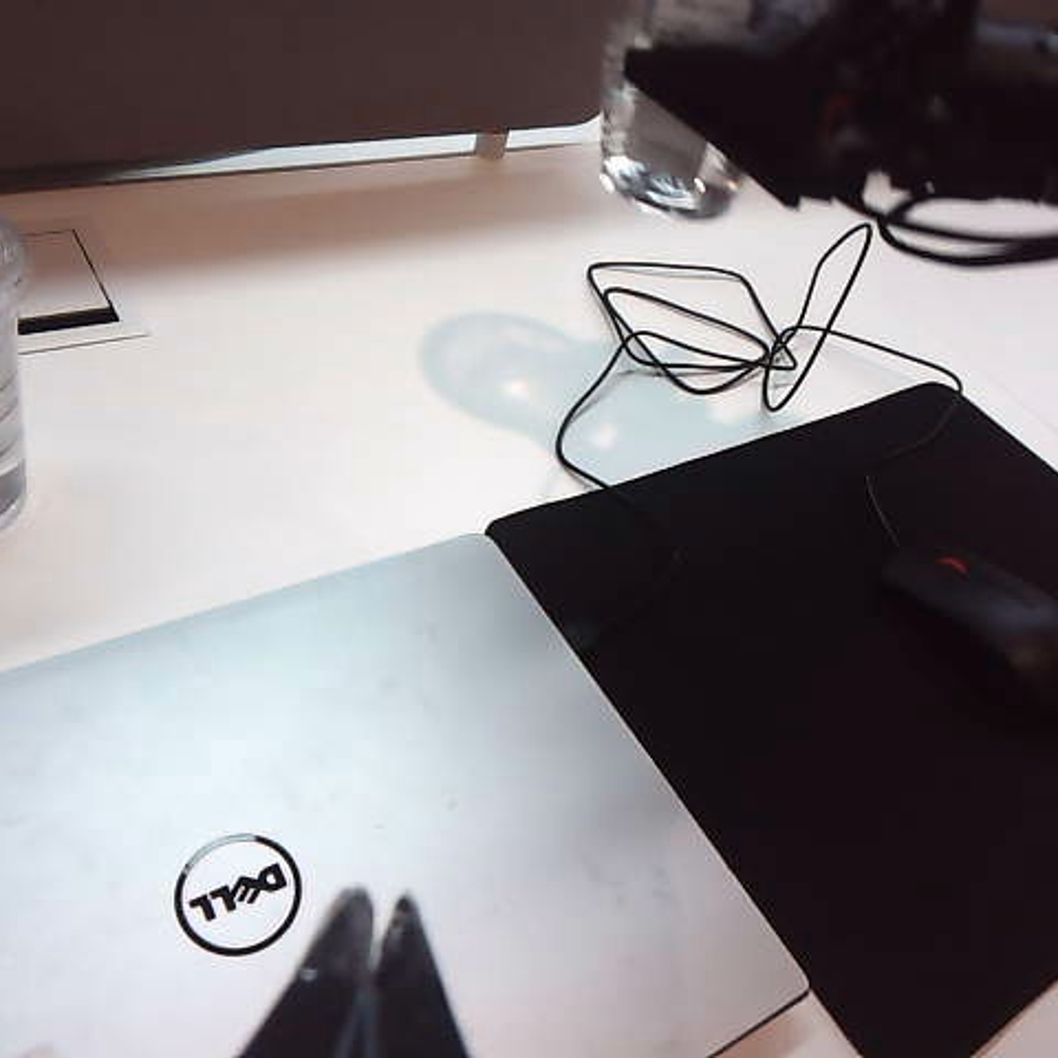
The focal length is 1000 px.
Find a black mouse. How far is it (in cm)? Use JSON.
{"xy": [1034, 651], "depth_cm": 46.5}
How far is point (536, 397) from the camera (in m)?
0.579
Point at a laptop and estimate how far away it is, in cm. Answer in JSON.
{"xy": [84, 854], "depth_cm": 33.3}
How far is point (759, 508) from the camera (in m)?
0.540
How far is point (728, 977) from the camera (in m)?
0.343
